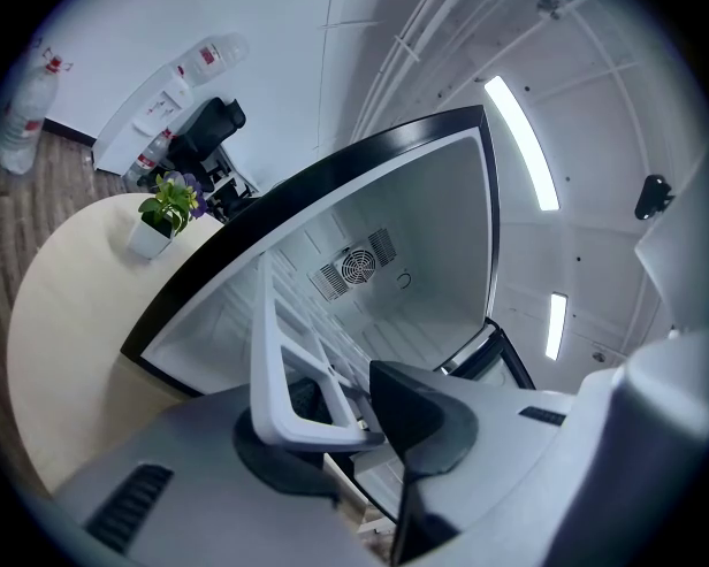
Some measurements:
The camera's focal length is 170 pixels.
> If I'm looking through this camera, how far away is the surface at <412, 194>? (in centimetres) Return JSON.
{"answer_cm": 28.3}
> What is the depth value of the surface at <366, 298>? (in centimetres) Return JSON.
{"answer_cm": 44.6}
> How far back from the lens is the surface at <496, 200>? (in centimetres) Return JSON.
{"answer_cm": 17.1}
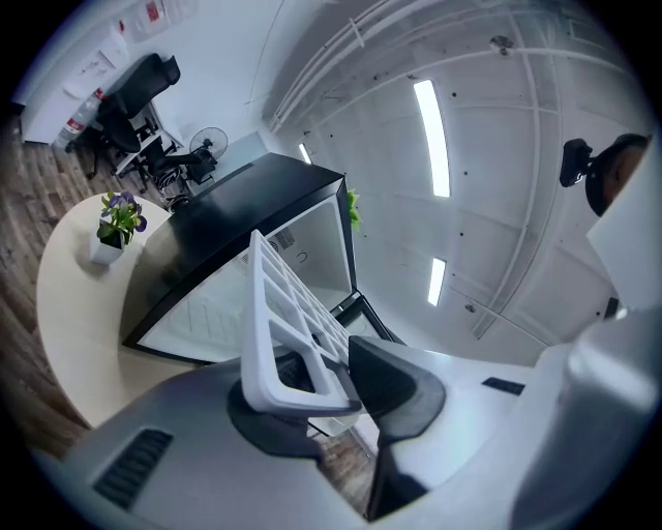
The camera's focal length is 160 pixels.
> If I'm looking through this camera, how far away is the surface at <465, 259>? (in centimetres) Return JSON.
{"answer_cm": 238.1}
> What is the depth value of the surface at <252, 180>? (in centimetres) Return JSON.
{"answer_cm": 26.7}
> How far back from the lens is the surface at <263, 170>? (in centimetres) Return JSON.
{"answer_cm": 29.0}
